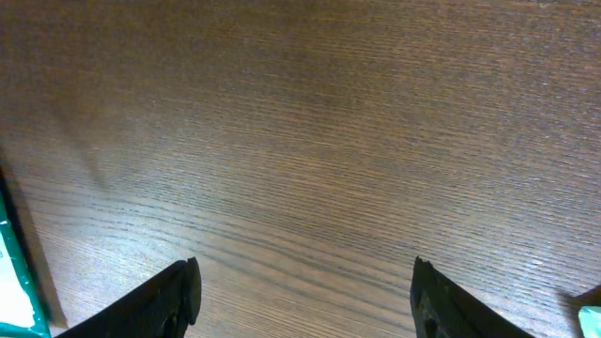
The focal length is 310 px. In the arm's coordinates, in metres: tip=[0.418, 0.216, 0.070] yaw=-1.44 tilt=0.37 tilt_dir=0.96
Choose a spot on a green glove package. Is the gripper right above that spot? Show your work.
Green glove package: at (22, 314)
Where the gripper would land: (336, 208)
Error right in the image ≈ -0.256 m
Error up in the image ≈ -0.113 m
Image right, in the arm's axes = (cos(yaw), sin(yaw)) = (cos(-1.44), sin(-1.44)) = (0.130, -0.991)
Image up, in the arm's axes = (-sin(yaw), cos(yaw)) = (0.991, 0.130)
Move = error right × image right + error up × image up = -0.256 × (0.130, -0.991) + (-0.113) × (0.991, 0.130) = (-0.145, 0.239) m
Goal = tip + move = (0.418, 0.216) + (-0.145, 0.239) = (0.273, 0.455) m
Length of the move = √((-0.145)² + 0.239²) = 0.280 m
Lined up (within 0.02 m)? 0.280 ≥ 0.02, so no
